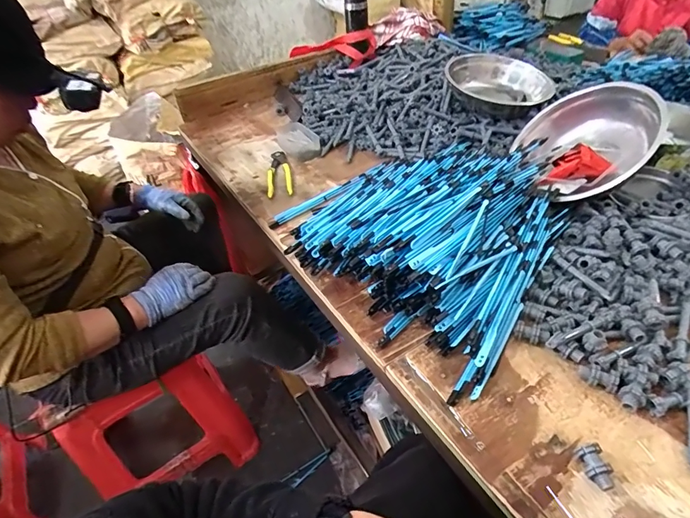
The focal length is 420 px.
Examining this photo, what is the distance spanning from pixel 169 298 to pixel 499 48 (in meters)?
1.21

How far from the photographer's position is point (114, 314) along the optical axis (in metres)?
0.71

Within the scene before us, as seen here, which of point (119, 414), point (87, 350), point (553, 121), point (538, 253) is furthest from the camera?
point (119, 414)

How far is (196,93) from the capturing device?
108.2 cm

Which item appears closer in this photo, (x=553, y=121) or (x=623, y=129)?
(x=623, y=129)

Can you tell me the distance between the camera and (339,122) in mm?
986

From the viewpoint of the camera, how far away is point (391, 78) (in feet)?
3.44

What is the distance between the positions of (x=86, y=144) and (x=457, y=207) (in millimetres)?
2201

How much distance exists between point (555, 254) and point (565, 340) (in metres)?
0.14

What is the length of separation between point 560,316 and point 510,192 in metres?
0.19

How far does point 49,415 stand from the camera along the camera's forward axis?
0.81m

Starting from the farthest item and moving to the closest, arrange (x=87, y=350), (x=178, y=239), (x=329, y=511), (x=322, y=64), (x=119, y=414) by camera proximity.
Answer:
1. (x=322, y=64)
2. (x=178, y=239)
3. (x=119, y=414)
4. (x=87, y=350)
5. (x=329, y=511)

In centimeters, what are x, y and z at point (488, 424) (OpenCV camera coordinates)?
(15.2, 17.5, 44.0)

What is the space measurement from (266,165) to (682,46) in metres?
1.29

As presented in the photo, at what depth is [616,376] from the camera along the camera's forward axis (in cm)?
45.1

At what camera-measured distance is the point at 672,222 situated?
611 mm

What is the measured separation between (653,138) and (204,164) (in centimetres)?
86.8

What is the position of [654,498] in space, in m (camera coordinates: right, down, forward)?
(0.281, 0.217, 0.379)

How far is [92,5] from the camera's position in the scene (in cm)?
169.9

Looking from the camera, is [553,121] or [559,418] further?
[553,121]

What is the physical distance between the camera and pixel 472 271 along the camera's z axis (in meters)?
0.53

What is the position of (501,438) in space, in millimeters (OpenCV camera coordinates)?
(160, 184, 428)

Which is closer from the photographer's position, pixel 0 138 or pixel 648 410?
pixel 648 410
